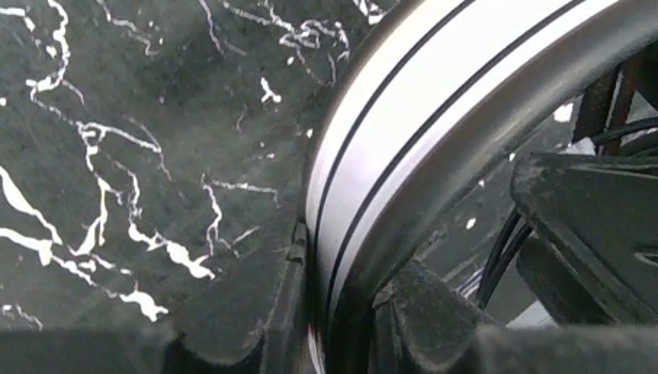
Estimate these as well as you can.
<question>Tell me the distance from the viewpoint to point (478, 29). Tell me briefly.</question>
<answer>Roughly 9.3 centimeters.</answer>
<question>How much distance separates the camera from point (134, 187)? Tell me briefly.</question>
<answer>32.5 centimeters.</answer>
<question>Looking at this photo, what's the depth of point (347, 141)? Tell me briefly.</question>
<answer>I'd estimate 10.5 centimeters.</answer>
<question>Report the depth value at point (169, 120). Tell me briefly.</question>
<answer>31.7 centimeters.</answer>
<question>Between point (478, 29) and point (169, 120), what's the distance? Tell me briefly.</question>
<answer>About 24.7 centimeters.</answer>
